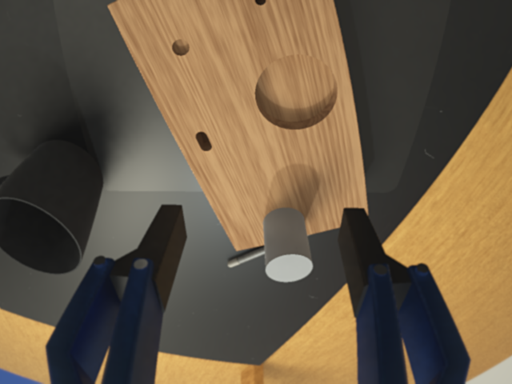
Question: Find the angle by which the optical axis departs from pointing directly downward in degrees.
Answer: 41

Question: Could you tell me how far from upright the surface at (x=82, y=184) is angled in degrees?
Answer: 5

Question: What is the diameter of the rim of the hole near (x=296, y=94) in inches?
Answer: 2

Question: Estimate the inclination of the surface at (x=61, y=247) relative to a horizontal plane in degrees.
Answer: 86

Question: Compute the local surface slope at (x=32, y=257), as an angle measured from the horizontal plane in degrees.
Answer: 88

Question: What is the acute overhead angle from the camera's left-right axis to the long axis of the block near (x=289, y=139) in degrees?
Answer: 73

